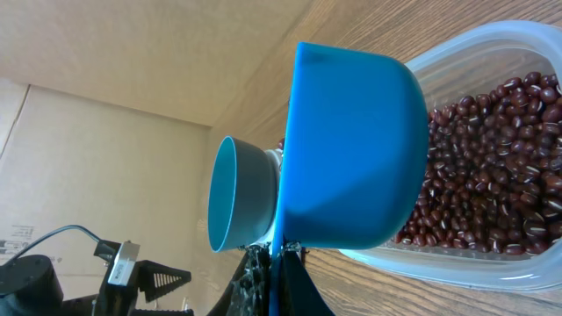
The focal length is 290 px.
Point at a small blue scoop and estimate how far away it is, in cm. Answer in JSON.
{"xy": [356, 153], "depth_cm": 9.3}
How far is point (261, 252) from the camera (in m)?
0.084
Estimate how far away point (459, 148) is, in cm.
17.7
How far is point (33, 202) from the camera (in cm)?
102.9
